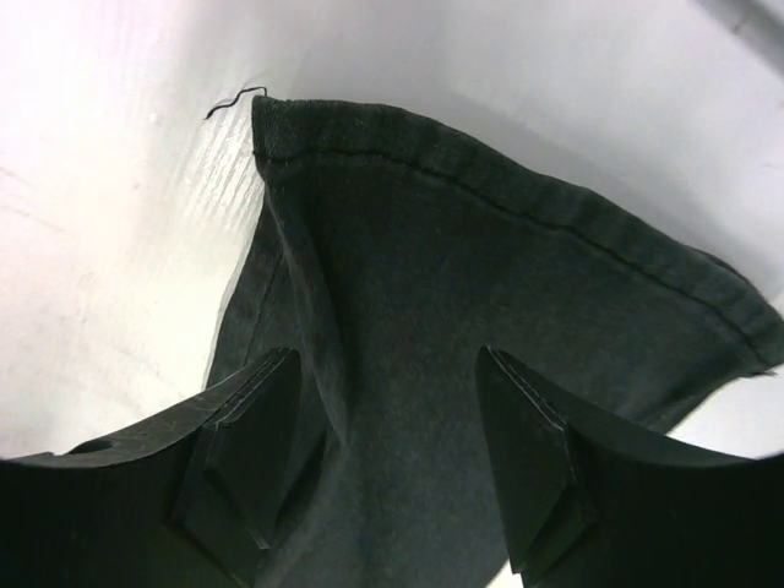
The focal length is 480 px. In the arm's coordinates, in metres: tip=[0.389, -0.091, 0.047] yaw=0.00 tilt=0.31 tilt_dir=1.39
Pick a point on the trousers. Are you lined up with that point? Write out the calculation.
Trousers: pixel (490, 282)
Spot straight below the gripper: (375, 296)
Error right in the image ≈ 0.042 m
Error up in the image ≈ 0.004 m
Image right, in the arm's axes = (cos(yaw), sin(yaw)) = (cos(0.00), sin(0.00)) = (1.000, 0.000)
Image up, in the arm's axes = (-sin(yaw), cos(yaw)) = (0.000, 1.000)
Move = error right × image right + error up × image up = 0.042 × (1.000, 0.000) + 0.004 × (0.000, 1.000) = (0.042, 0.004) m
Goal = tip + move = (0.389, -0.091) + (0.042, 0.004) = (0.431, -0.087) m
Distance to move = √(0.042² + 0.004²) = 0.042 m
Lined up (within 0.02 m)? 0.042 ≥ 0.02, so no
